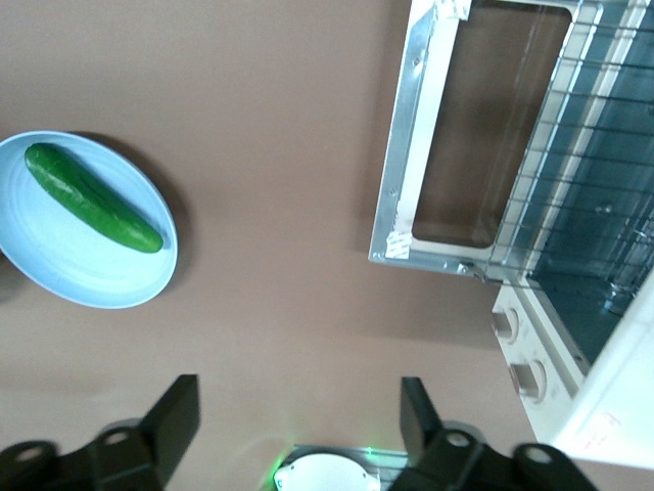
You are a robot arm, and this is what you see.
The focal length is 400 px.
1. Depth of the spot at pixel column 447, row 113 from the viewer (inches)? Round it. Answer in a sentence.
Relative to the camera, the spot at pixel column 447, row 113 sits at a depth of 15 inches.
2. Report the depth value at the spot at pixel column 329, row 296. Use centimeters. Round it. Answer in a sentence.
Looking through the camera, the spot at pixel column 329, row 296 is about 51 centimeters away.
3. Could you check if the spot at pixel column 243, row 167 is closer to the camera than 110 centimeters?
Yes
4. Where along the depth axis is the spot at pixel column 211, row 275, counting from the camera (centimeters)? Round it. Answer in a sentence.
From where the picture was taken, the spot at pixel column 211, row 275 is about 50 centimeters away.
